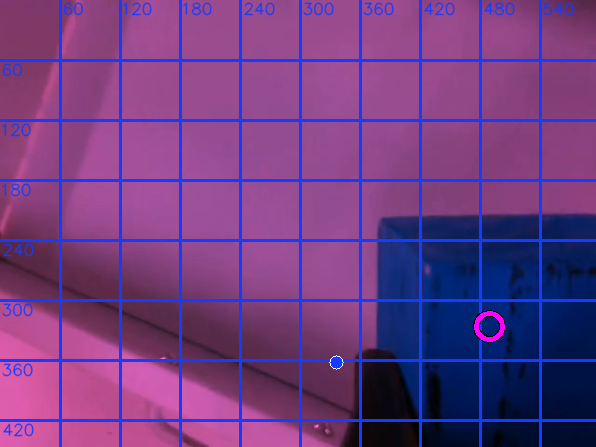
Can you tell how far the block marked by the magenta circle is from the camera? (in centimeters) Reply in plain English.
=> The block marked by the magenta circle sits about 8.5 cm away.
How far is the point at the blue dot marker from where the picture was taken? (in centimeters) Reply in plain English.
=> Roughly 24.0 cm.
